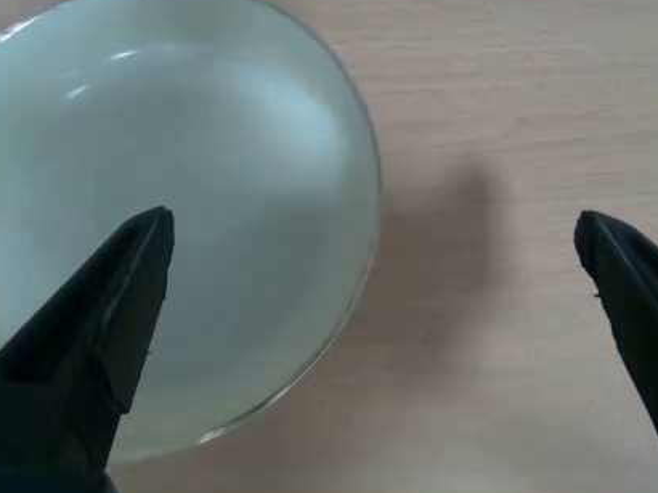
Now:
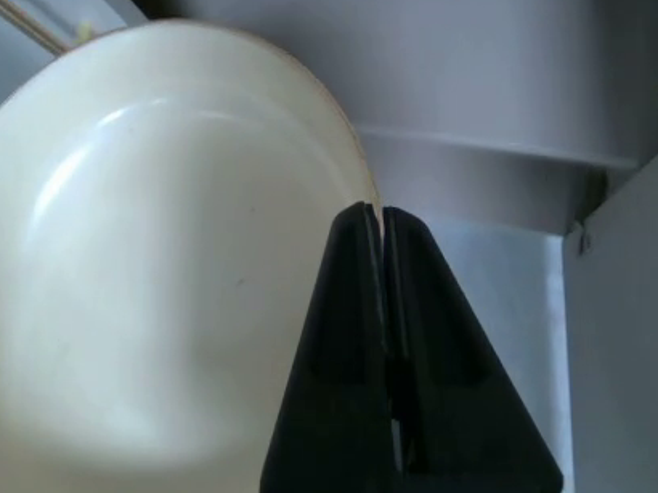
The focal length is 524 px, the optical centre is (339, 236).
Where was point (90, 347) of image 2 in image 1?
out of view
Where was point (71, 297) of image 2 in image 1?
out of view
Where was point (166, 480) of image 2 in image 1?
out of view
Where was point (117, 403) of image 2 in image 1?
out of view
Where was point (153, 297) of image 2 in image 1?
out of view
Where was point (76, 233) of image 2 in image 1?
out of view
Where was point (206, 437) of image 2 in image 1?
out of view
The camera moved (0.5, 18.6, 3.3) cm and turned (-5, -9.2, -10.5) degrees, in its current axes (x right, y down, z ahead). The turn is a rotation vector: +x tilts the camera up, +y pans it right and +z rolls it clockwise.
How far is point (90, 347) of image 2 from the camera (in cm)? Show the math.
Match in image 1: out of view, so can't triangulate
Depth ~ 19.9 cm
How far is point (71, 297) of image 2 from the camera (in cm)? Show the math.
Match in image 1: out of view, so can't triangulate
Depth ~ 20.5 cm
